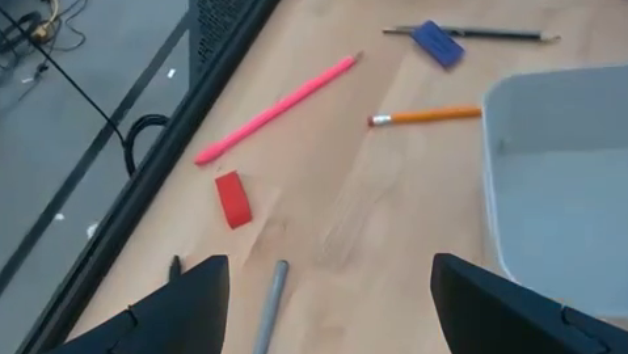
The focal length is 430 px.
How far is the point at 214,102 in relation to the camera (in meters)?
0.42

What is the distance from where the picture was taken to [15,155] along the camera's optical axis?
176.0 cm

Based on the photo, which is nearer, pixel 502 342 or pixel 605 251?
pixel 502 342

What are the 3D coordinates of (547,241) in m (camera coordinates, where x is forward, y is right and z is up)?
(0.284, 0.154, -0.043)

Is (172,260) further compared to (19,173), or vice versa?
(19,173)

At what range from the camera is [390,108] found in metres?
0.37

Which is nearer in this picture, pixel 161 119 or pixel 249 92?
pixel 249 92

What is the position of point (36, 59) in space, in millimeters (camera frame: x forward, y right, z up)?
(2086, -1396, 590)

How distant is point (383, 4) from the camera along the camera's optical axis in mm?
437

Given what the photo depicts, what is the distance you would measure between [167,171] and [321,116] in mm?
150

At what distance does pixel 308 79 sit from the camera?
16.10 inches

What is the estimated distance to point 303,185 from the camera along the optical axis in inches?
13.82

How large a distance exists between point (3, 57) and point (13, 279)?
53.09 inches

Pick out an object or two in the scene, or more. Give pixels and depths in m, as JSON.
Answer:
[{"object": "red eraser", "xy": [232, 199], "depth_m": 0.351}, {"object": "pink pencil", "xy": [277, 106], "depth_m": 0.393}, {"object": "grey crayon", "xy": [264, 317], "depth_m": 0.298}, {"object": "orange pencil", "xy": [425, 118], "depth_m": 0.355}]

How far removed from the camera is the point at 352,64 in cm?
40.4

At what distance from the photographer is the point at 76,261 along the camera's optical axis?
34.1cm

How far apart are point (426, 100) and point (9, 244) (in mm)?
1716

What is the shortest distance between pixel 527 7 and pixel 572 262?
24.0 cm
